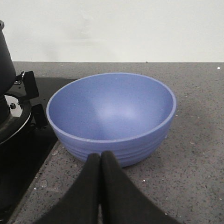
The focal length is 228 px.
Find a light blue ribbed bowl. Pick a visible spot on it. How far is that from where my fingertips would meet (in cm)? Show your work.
Where the fingertips would meet: pixel (102, 169), depth ≈ 11.7 cm
Light blue ribbed bowl: pixel (111, 117), depth ≈ 33.1 cm
Ahead = object depth - fingertip depth = 33.1 - 11.7 = 21.4 cm
Right of the fingertips ≈ 1.4 cm
Down from the fingertips ≈ -1.7 cm
Straight-line distance = √(ahead² + right² + down²) = √(21.4² + 1.4² + (-1.7)²) = 21.5 cm
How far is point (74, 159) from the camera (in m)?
0.288
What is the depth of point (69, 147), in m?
0.230
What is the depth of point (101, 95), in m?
0.326
